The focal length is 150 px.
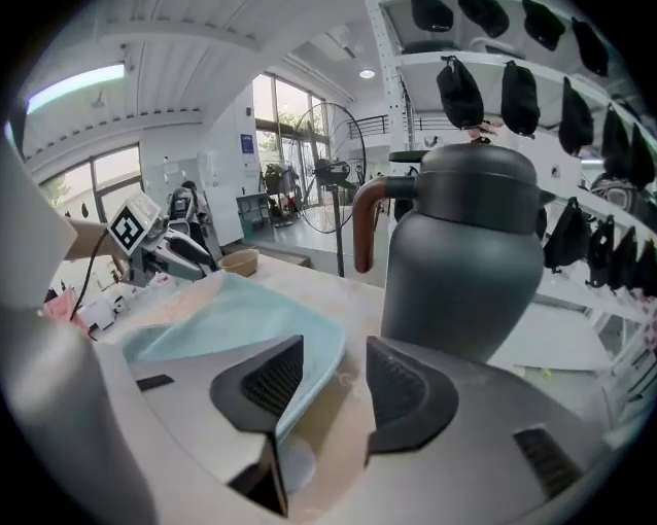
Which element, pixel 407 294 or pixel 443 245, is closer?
pixel 443 245

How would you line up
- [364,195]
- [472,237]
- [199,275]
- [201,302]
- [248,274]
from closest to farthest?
[472,237] → [364,195] → [199,275] → [201,302] → [248,274]

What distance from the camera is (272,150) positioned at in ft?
11.412

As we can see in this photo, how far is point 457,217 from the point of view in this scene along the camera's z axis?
80 millimetres

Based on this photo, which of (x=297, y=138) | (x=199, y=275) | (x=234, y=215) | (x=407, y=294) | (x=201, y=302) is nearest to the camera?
(x=407, y=294)

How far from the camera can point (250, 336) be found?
0.224 m

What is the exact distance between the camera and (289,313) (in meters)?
0.260

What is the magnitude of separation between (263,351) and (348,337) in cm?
15.8

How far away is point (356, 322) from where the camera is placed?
230mm

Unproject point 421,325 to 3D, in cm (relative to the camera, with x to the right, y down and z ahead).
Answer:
(7.8, 5.4, 11.3)

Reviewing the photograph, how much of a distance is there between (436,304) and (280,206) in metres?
3.936

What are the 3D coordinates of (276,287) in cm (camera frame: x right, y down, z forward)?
(-12.0, 5.8, 34.5)

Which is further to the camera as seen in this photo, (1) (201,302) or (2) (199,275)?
(1) (201,302)

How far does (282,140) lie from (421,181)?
202.45 inches

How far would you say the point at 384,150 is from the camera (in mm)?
4652

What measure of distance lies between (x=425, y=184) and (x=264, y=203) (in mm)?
3827

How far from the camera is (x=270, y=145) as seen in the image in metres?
3.386

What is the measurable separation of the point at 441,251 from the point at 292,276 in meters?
0.340

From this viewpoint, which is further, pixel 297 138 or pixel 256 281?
pixel 297 138

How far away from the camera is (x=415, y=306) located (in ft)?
0.378

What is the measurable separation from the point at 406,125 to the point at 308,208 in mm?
4298

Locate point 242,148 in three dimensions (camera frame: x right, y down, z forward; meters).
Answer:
(-1.864, -2.440, 2.647)

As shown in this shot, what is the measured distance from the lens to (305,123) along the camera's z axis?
12.682ft
